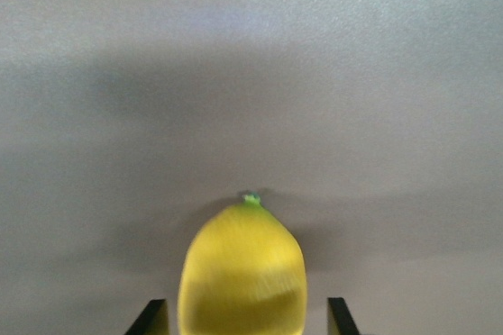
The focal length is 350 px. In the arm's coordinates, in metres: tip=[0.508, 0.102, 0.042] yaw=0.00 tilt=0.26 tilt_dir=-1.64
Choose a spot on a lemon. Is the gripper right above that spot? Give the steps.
Lemon: at (242, 313)
Where the gripper would land: (247, 309)
Offset right in the image ≈ -0.001 m
Offset up in the image ≈ 0.014 m
Image right, in the arm's axes = (cos(yaw), sin(yaw)) = (cos(0.00), sin(0.00)) = (1.000, 0.000)
Image up, in the arm's axes = (-sin(yaw), cos(yaw)) = (0.000, 1.000)
Move = offset right × image right + offset up × image up = -0.001 × (1.000, 0.000) + 0.014 × (0.000, 1.000) = (-0.001, 0.014) m
New position = tip + move = (0.508, 0.102) + (-0.001, 0.014) = (0.507, 0.116) m
Length of the move = √((-0.001)² + 0.014²) = 0.014 m
Lined up (within 0.02 m)? 0.014 < 0.02, so yes
